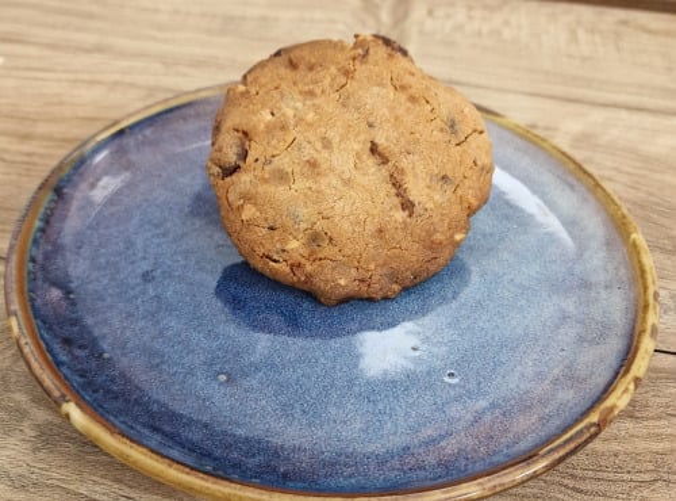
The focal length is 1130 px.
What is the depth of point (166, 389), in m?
0.292
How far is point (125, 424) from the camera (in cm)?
27.9
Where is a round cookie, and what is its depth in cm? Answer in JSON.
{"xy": [348, 168], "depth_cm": 30.9}
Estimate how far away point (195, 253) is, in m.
0.333
